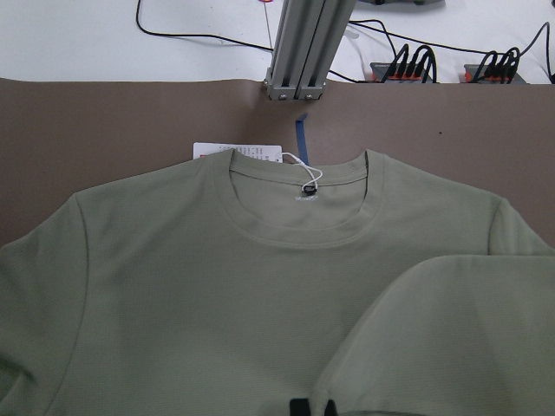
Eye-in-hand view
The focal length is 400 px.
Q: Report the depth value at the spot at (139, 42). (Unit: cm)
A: 62.7cm
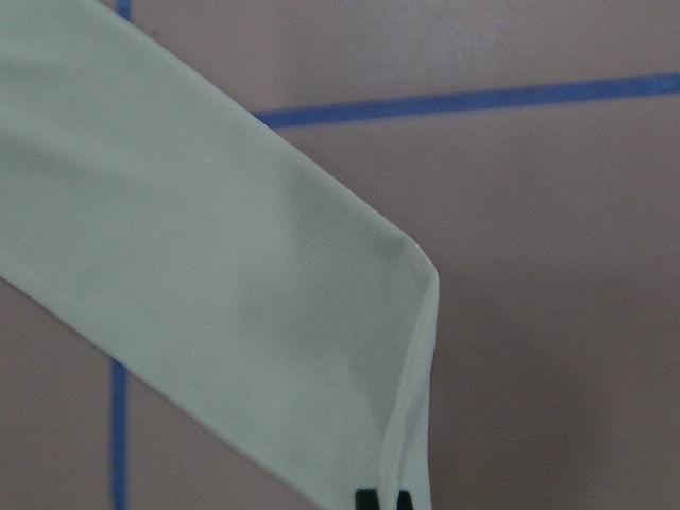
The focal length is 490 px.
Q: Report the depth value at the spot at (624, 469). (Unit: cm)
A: 22.3cm
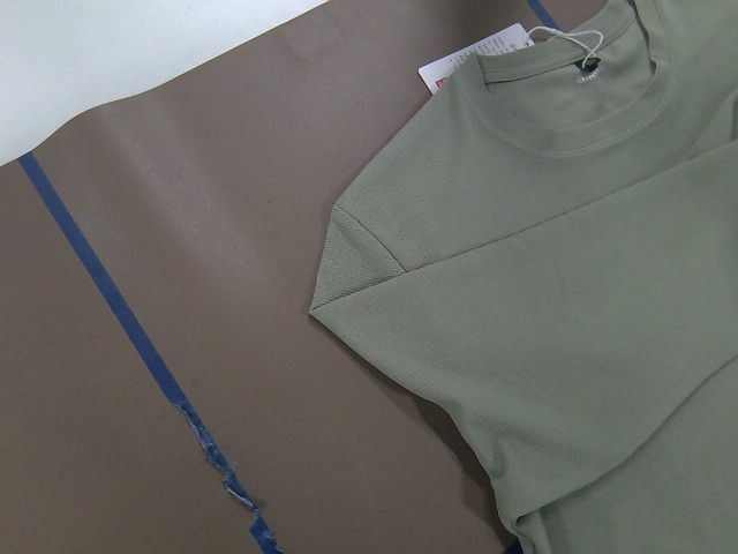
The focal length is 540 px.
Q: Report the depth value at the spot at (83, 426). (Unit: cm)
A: 32.9cm
